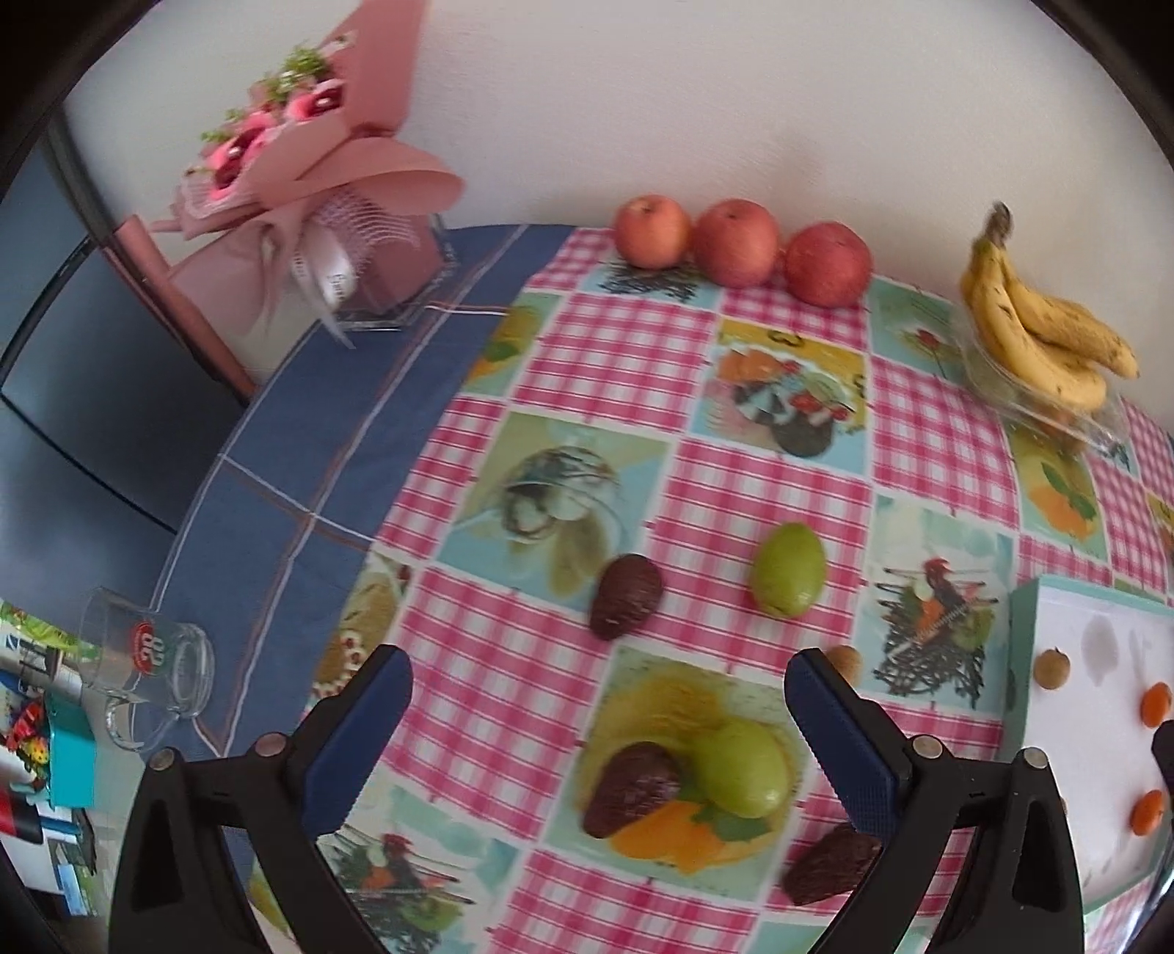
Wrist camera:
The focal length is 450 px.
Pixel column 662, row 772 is 1.0 inches above the table.
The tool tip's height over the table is 3.9 inches.
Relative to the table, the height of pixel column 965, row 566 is 0.0 inches.
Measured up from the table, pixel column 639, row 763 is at 1.1 inches.
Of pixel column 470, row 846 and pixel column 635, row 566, pixel column 470, row 846 is lower.
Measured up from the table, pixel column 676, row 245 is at 1.0 inches.
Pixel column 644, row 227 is 1.7 inches above the table.
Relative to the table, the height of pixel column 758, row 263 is 1.1 inches.
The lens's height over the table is 9.0 inches.
